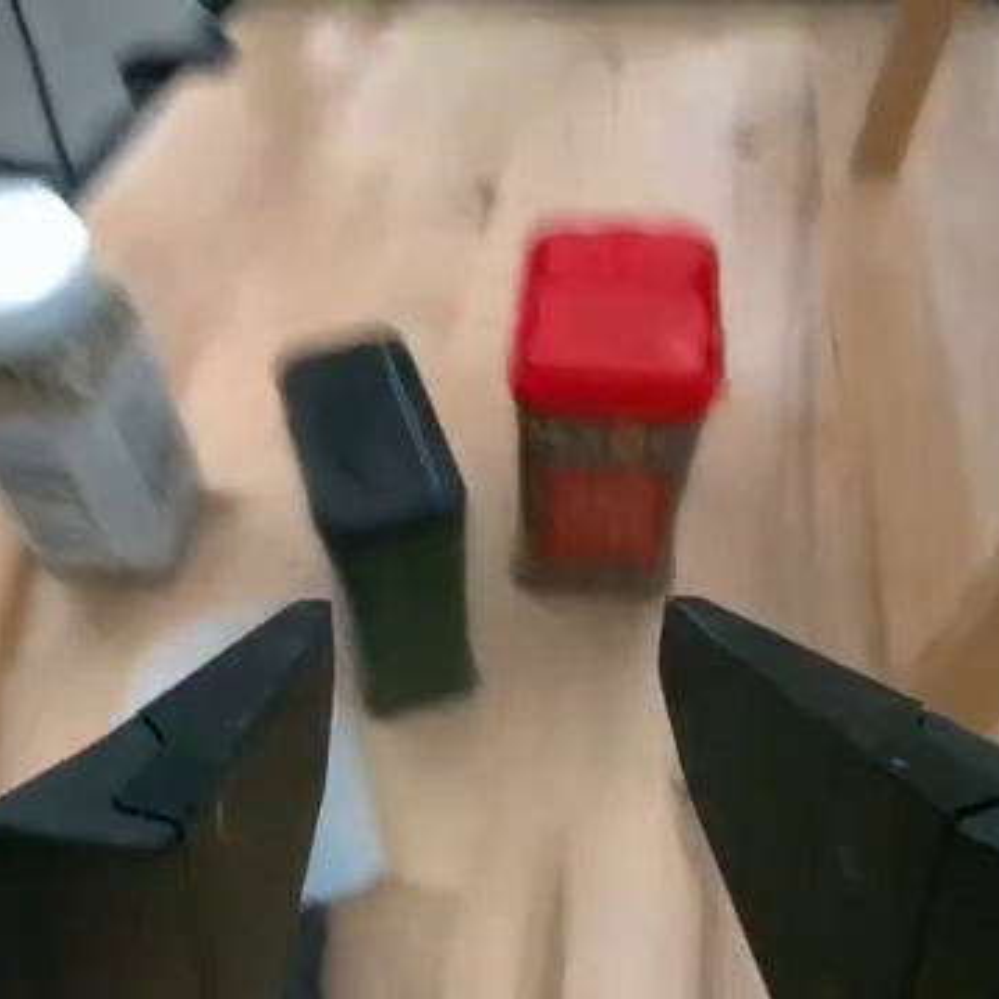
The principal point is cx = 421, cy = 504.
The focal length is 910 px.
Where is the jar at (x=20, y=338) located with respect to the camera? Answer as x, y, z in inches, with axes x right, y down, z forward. (-3.4, -1.4, 7.7)
